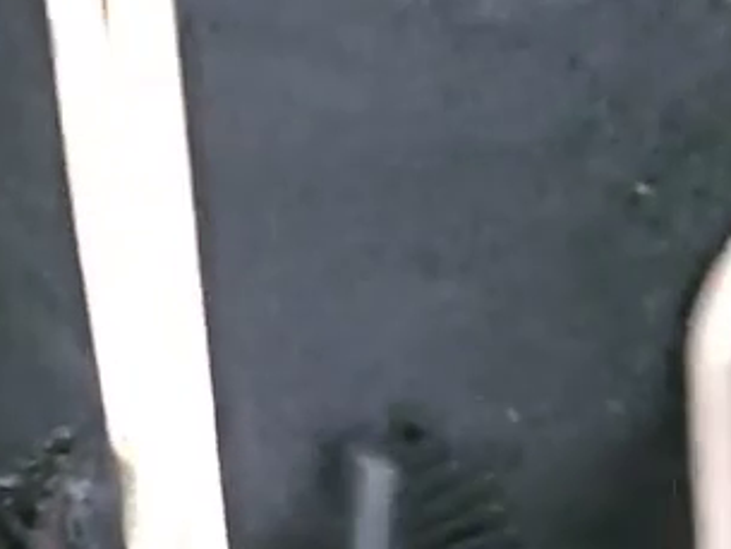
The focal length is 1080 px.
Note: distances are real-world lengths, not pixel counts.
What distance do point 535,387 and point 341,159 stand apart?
0.123 feet

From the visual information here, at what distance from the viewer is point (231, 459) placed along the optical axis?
13.3cm

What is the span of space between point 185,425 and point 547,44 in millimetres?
61

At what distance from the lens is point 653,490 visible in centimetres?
14.1

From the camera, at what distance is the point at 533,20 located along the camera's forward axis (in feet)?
0.398

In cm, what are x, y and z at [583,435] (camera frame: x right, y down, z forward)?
(2.7, 2.0, 13.8)

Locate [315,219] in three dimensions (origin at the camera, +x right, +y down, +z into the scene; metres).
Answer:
(-0.006, -0.006, 0.125)

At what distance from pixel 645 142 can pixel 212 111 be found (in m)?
0.049

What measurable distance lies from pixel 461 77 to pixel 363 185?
0.052 feet

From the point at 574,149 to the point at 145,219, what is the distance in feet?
0.161

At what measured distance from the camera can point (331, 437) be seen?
133 millimetres

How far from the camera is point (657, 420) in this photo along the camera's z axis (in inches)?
5.44

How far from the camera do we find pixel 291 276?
0.415 feet

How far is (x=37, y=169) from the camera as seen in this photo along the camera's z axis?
0.119m

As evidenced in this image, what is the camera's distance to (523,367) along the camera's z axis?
0.134 metres

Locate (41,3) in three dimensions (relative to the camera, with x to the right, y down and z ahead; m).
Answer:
(-0.034, -0.029, 0.113)

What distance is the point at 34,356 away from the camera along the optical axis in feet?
0.411

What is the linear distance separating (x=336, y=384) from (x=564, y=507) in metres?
0.034
